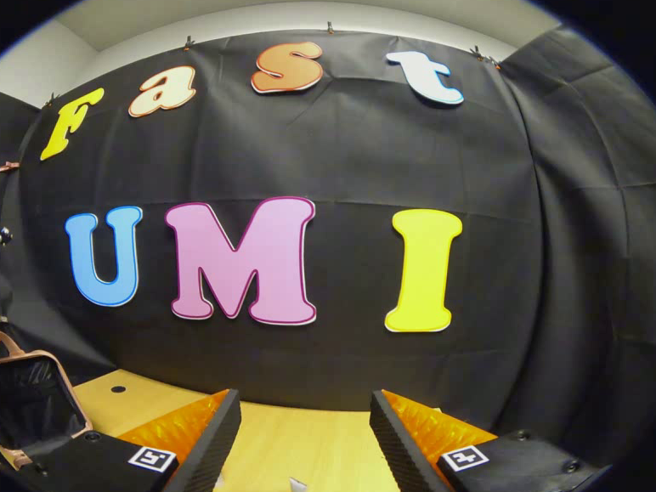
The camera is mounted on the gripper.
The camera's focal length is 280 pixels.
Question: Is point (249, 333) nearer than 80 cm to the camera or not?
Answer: Yes.

